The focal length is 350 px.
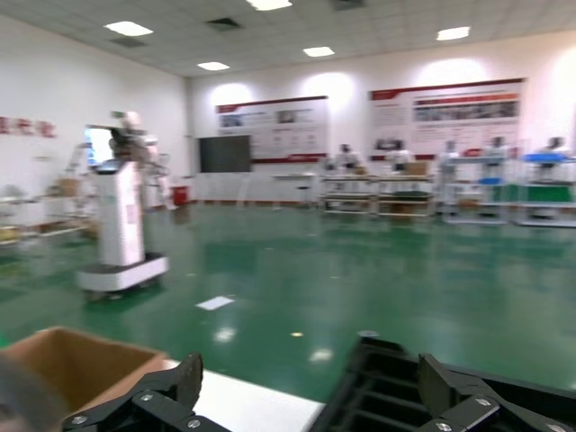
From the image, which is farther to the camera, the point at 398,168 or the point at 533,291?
the point at 398,168

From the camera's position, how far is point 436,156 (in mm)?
6994

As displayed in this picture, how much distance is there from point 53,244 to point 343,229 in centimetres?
460.1

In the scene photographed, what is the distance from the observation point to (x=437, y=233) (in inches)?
224.01

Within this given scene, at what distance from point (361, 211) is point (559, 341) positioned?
4896 millimetres

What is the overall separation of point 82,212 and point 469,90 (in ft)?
24.240

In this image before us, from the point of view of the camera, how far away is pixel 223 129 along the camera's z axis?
8.806 metres

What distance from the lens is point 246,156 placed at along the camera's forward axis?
8418 mm

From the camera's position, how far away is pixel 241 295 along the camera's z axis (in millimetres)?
3194

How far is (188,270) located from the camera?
3.968 m

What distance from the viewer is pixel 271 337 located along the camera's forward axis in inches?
95.18

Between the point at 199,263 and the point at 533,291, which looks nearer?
the point at 533,291

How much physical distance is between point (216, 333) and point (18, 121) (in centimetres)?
535.5

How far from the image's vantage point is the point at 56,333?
23.17 inches

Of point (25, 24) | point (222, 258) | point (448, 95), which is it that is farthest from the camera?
point (448, 95)

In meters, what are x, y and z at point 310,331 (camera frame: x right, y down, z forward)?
(0.142, 0.801, 2.488)

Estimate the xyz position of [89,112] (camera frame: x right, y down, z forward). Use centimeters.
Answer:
(-380.6, -200.1, 663.7)

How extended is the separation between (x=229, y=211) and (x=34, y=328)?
5.771 metres

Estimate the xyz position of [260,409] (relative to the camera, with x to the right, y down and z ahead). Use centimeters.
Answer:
(-5.2, 33.9, 61.9)

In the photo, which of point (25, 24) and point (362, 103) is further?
point (362, 103)

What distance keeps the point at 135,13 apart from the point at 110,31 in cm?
87.4

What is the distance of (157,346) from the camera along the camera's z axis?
229.7 centimetres

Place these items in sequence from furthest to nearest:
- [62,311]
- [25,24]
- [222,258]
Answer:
[25,24] > [222,258] > [62,311]
